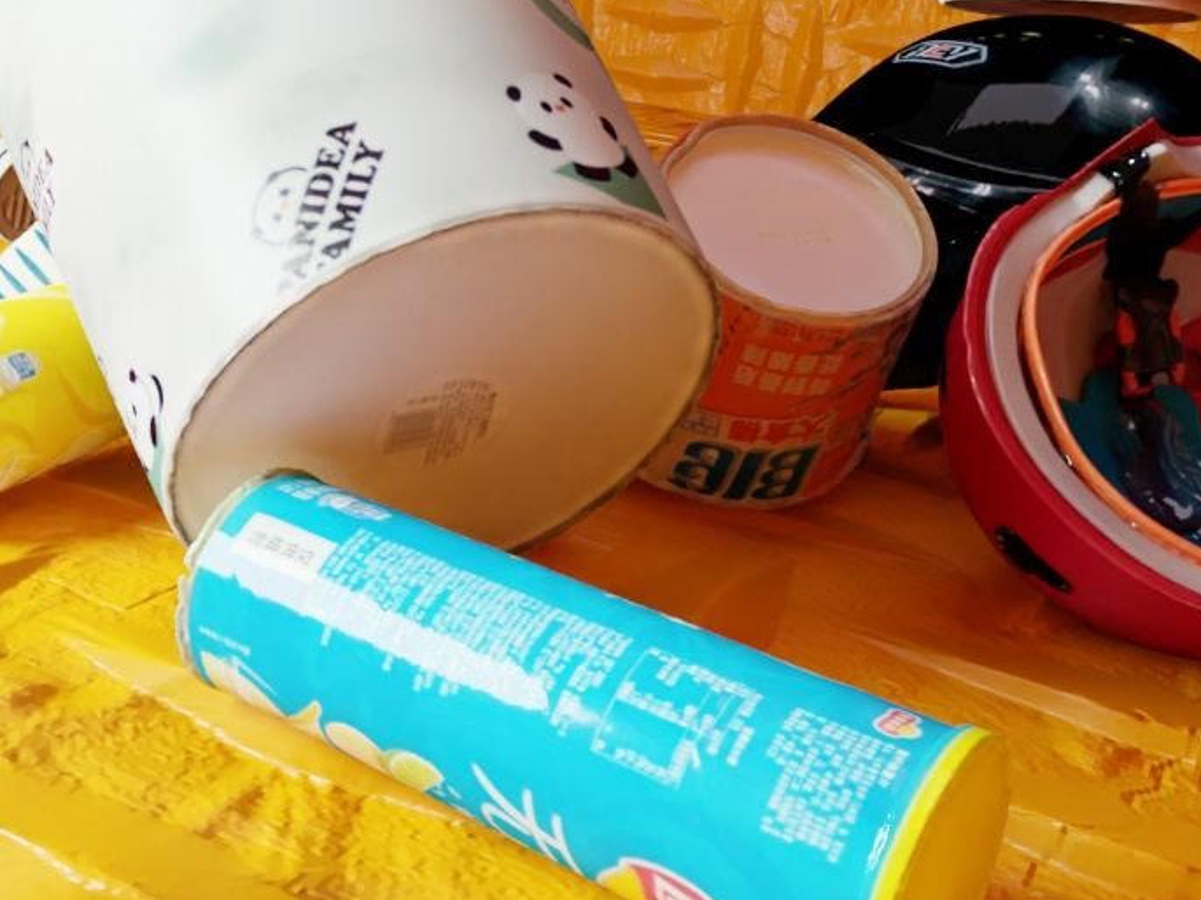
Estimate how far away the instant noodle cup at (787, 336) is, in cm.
69.7
